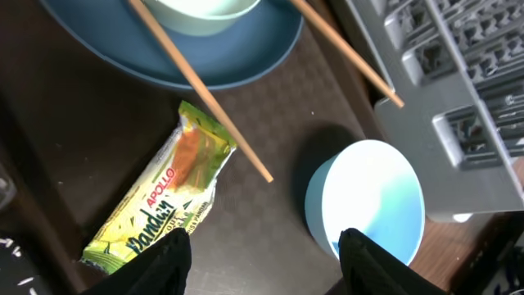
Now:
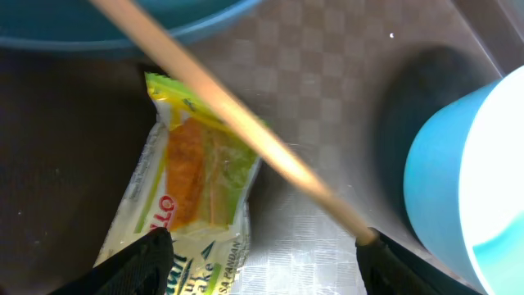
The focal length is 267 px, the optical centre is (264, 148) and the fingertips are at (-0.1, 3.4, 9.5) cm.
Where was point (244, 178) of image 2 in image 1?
[219, 165]
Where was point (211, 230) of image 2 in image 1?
[193, 192]
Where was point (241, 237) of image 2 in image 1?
[209, 198]
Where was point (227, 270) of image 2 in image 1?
[196, 216]
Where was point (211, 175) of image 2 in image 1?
[200, 161]
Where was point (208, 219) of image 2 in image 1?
[193, 184]
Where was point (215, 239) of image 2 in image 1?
[193, 198]
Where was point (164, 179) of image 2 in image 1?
[172, 159]
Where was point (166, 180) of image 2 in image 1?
[173, 159]
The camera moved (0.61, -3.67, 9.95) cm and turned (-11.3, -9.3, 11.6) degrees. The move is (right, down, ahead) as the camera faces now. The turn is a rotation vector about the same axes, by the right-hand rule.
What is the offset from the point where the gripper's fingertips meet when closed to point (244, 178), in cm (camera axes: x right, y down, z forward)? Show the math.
Match in image 1: (219, 165)
Lens distortion: small
Corrected for the turn = (219, 165) rotated by (11.3, 9.3, -11.6) degrees = (261, 117)
Parallax in y = 117 - 178 = -61 px
Pixels from centre = 117 - 148 = -31 px
Depth = (focal length * move down - pixels from centre * move ahead) / parallax = (267 * (-3.67) - (-31) * 9.95) / (-61) = (-979.89 - (-308.45)) / (-61) = -671.44 / (-61) = 11.0 cm
Right of the camera = (x - centre x) * depth / focal length = (244 - 264) * 11.0 / 267 = -0.8 cm
Down from the camera = (y - centre y) * depth / focal length = (178 - 148) * 11.0 / 267 = 1.2 cm
From the fingertips = (right, down, depth) - fingertips = (-0.8, 1.2, 11.0) - (-0.1, 3.4, 9.5) = (-0.7, -2.2, 1.5) cm
Is that point where the fingertips would close? no
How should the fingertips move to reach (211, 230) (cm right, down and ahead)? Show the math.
Match in image 1: (193, 192)
Lens distortion: small
Corrected for the turn = (193, 192) rotated by (11.3, 9.3, -11.6) degrees = (243, 147)
Parallax in y = 147 - 230 = -83 px
Pixels from centre = 147 - 148 = -1 px
Depth = (focal length * move down - pixels from centre * move ahead) / parallax = (267 * (-3.67) - (-1) * 9.95) / (-83) = (-979.89 - (-9.95)) / (-83) = -969.94 / (-83) = 11.7 cm
Right of the camera = (x - centre x) * depth / focal length = (211 - 264) * 11.7 / 267 = -2.3 cm
Down from the camera = (y - centre y) * depth / focal length = (230 - 148) * 11.7 / 267 = 3.6 cm
From the fingertips = (right, down, depth) - fingertips = (-2.3, 3.6, 11.7) - (-0.1, 3.4, 9.5) = (-2.2, 0.2, 2.2) cm
Is that point where the fingertips would close? no
